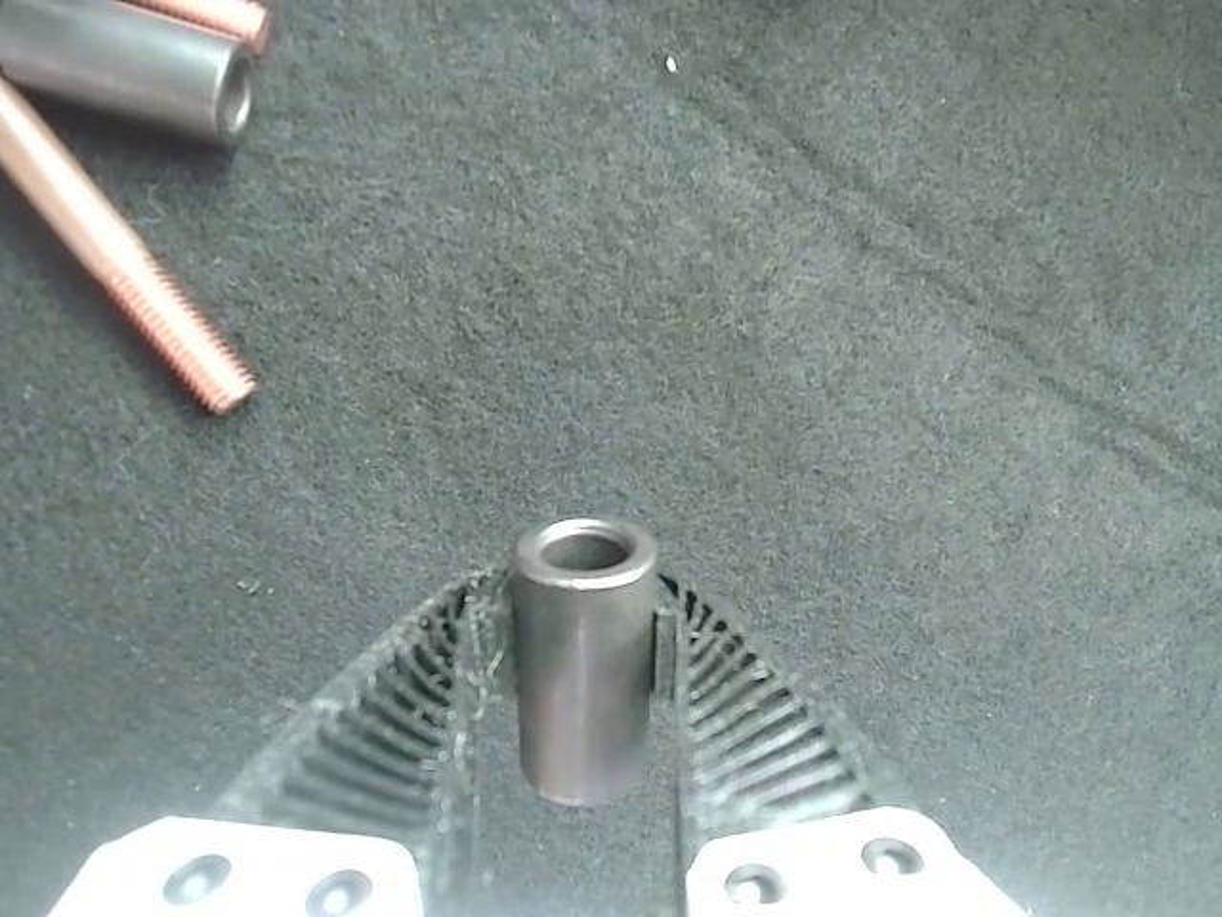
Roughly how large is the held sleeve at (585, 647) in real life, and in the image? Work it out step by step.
True size ≈ 4.2 cm
Edges: (581, 518), (591, 805)
Size in the image = sqrt((591 - 581)^2 + (805 - 518)^2) = 287 px
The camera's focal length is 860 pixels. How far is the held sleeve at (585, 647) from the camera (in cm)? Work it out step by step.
Depth = focal length * true size / size in the image = 860 * 4.2 / 287 = 12.6 cm
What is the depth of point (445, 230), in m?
0.164
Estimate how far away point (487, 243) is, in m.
0.165
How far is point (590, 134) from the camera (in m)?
0.169
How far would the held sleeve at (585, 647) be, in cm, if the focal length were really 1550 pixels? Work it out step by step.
Depth = focal length * true size / size in the image = 1550 * 4.2 / 287 = 22.7 cm
